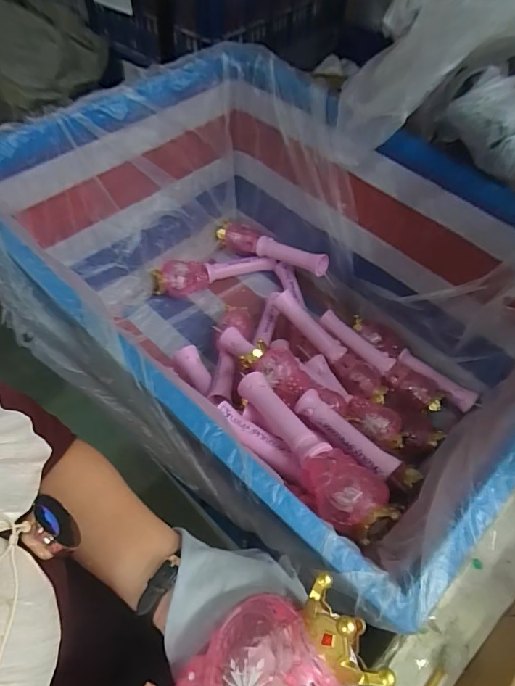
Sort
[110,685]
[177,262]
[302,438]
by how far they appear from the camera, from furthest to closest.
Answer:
[177,262] → [302,438] → [110,685]

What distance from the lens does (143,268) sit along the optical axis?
983 mm

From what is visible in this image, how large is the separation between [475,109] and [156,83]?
0.510 m

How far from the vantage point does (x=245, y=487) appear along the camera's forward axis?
0.370 metres

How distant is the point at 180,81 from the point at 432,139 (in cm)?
44.7

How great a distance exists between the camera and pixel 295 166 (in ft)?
3.014

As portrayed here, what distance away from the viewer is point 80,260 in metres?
0.858

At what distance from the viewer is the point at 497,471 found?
38.8cm

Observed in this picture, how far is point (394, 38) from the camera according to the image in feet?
2.177

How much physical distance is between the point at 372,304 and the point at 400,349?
0.116m

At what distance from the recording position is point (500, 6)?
513 millimetres

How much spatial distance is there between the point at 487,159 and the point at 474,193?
0.161ft

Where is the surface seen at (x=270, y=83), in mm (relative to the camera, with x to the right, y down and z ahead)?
(25, -477, 873)

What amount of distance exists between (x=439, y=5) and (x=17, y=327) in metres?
0.695

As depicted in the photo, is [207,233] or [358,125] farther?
[207,233]

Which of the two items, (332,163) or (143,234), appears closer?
(332,163)

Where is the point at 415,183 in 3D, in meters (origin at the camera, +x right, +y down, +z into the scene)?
(0.266, -0.258, 0.753)

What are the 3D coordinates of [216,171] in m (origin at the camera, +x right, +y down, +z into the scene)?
(-0.091, -0.361, 0.979)

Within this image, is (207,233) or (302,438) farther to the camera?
(207,233)

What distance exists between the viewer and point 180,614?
257 mm

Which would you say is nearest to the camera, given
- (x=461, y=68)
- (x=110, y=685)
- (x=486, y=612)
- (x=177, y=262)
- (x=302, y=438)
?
(x=110, y=685)

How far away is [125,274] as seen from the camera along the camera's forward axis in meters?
0.952

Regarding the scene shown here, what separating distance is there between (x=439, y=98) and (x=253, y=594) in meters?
0.725
